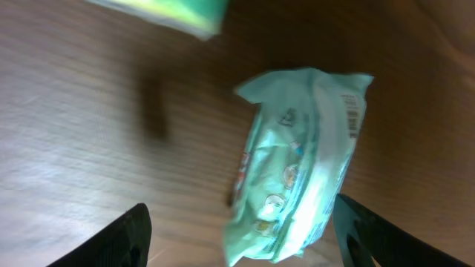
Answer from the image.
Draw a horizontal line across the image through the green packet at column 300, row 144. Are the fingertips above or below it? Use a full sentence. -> The fingertips appear below the green packet at column 300, row 144 in the image.
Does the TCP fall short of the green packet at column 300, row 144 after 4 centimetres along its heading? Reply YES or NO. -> NO
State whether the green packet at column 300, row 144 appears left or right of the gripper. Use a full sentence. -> Compared with the jaws, the green packet at column 300, row 144 is off to the right.
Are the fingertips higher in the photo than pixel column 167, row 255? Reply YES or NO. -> YES.
